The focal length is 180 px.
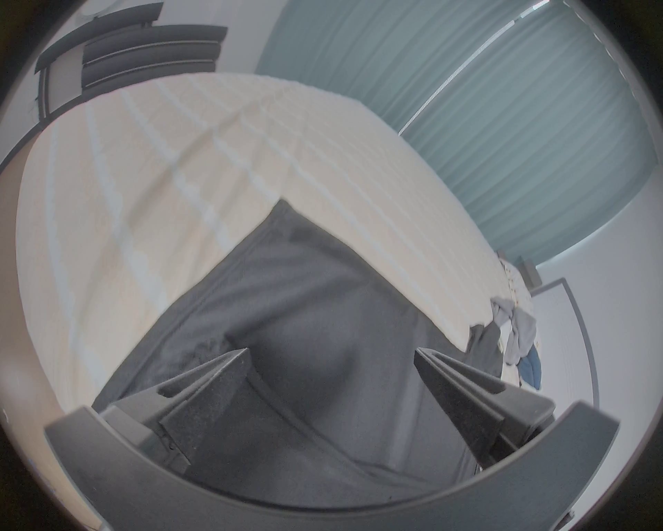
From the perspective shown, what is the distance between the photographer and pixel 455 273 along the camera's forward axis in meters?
0.381

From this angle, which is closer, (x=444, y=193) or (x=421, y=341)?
(x=421, y=341)

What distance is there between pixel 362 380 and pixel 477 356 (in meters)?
0.286

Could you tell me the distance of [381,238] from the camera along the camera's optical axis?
26.8 cm

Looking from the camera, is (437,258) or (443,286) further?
(437,258)

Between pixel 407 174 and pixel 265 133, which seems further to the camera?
pixel 407 174

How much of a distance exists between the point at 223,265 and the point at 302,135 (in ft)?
0.971

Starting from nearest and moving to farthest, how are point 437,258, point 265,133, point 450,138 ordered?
point 265,133 → point 437,258 → point 450,138

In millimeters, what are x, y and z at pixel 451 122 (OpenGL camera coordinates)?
(861, 1015, -899)

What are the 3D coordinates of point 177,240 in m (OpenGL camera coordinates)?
(-0.128, 0.022, -0.122)

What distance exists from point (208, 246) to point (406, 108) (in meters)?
1.565

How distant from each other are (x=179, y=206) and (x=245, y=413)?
18.0 cm

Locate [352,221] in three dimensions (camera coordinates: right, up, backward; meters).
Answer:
(0.031, 0.062, -0.248)

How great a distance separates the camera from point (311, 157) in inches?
10.70

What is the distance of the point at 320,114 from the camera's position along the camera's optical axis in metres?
0.404

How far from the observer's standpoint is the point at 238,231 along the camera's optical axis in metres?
0.156

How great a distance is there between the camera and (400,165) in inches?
20.94

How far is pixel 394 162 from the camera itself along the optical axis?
1.639 ft

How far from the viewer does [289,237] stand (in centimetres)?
17.3

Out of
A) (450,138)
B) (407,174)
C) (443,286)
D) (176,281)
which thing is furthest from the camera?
(450,138)

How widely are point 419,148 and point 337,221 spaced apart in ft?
4.576

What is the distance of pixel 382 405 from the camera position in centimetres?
14.7

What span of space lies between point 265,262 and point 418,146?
1.515 m
